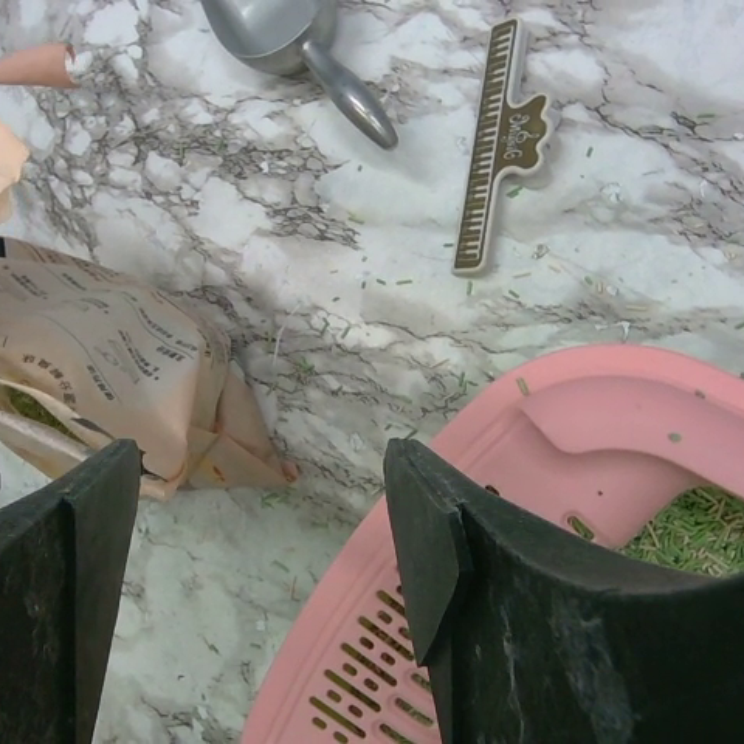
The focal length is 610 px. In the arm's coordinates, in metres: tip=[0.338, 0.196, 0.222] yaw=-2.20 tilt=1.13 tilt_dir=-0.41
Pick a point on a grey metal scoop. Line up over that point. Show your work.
Grey metal scoop: pixel (303, 37)
Where the gripper would land: (426, 477)
Gap right in the image ≈ -0.050 m
Gap up in the image ≈ 0.257 m
Image right, in the arm's axes = (cos(yaw), sin(yaw)) = (cos(-2.20), sin(-2.20)) = (-0.589, -0.808)
Image up, in the arm's axes = (-sin(yaw), cos(yaw)) = (0.808, -0.589)
Move = gap right × image right + gap up × image up = -0.050 × (-0.589, -0.808) + 0.257 × (0.808, -0.589) = (0.237, -0.111) m
Goal = tip + move = (0.338, 0.196) + (0.237, -0.111) = (0.575, 0.085) m
Length of the move = √(0.237² + (-0.111)²) = 0.262 m
Already lined up (within 0.02 m)? 0.262 ≥ 0.02, so no
